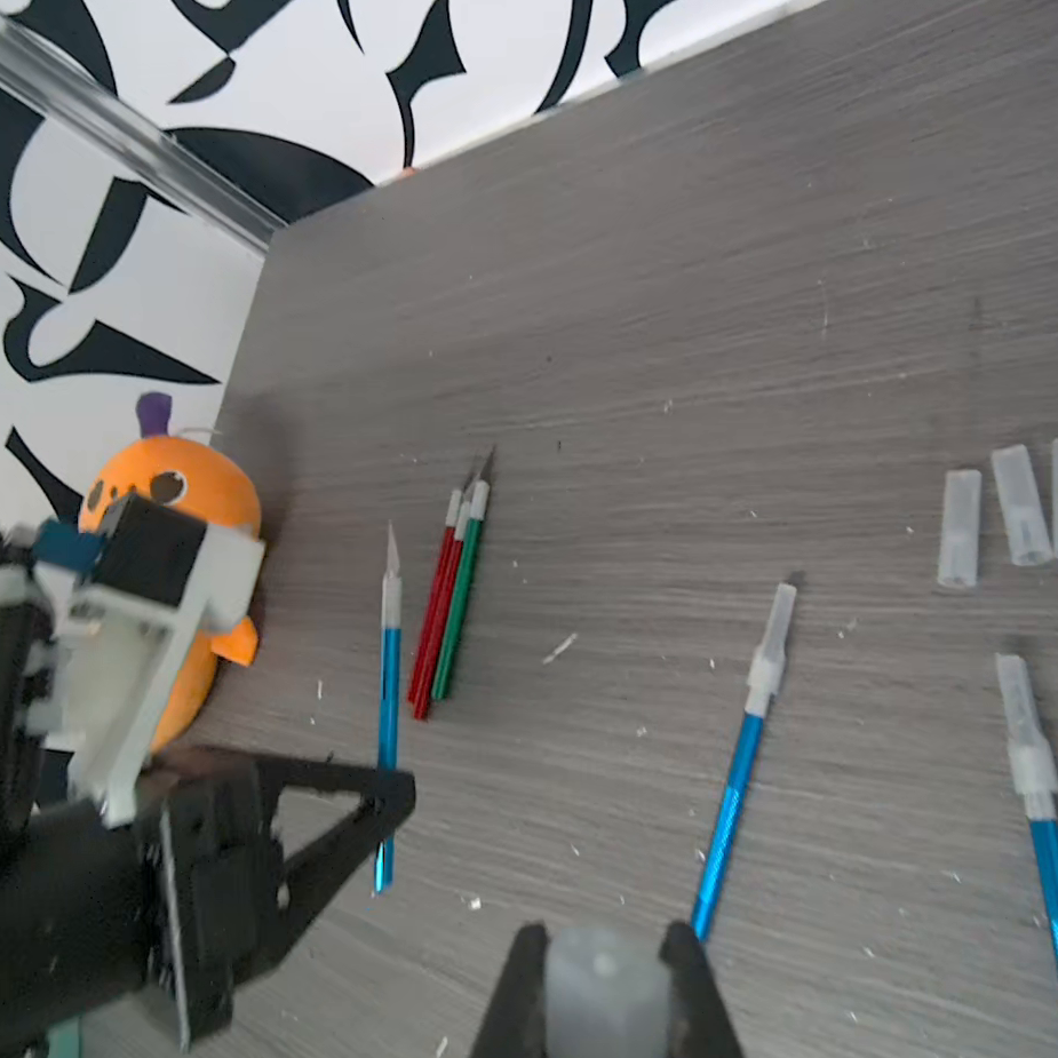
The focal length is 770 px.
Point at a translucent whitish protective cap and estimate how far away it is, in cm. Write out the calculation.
Position in the image: (962, 483)
Endpoints: (956, 588), (962, 469)
Apparent size = sqrt((962 - 956)^2 + (588 - 469)^2) = 119 px
Physical size ≈ 4.5 cm
Distance from the camera = focal length * physical size / apparent size = 770 * 4.5 / 119 = 29.1 cm
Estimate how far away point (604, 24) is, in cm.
50.2
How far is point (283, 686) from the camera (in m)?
0.52
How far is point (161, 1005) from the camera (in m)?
0.22
